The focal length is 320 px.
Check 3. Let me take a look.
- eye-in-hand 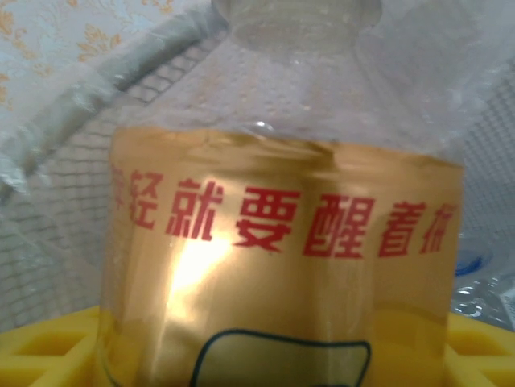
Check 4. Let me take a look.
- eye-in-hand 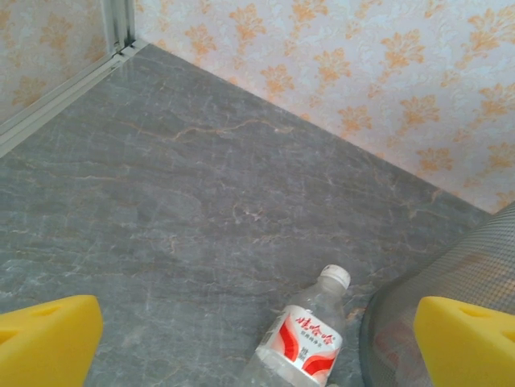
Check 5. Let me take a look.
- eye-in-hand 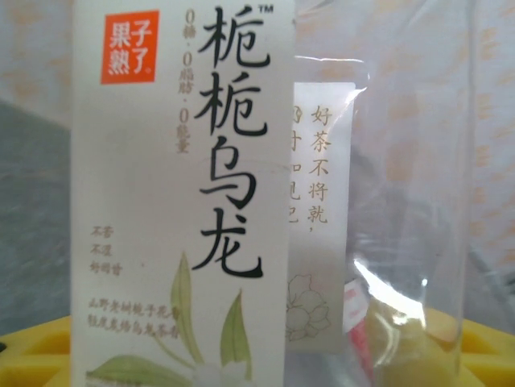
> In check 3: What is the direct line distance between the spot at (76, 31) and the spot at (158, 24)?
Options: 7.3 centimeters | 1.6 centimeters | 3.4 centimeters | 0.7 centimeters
7.3 centimeters
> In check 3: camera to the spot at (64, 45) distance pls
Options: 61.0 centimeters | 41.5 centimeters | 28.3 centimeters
28.3 centimeters
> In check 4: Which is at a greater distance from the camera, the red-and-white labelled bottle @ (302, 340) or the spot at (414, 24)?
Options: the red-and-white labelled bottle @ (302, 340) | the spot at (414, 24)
the spot at (414, 24)
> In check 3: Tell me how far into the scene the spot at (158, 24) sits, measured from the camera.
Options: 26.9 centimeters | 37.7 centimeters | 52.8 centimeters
26.9 centimeters
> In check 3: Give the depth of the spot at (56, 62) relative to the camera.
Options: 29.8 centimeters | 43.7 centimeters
29.8 centimeters
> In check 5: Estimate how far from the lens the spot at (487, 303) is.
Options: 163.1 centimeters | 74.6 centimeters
74.6 centimeters
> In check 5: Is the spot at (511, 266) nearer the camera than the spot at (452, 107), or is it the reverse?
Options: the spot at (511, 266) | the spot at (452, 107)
the spot at (452, 107)
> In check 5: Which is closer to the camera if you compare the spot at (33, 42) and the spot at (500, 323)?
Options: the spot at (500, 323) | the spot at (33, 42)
the spot at (33, 42)
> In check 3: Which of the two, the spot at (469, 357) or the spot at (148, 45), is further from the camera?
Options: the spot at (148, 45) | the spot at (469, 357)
the spot at (148, 45)
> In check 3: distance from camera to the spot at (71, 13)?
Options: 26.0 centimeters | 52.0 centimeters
26.0 centimeters
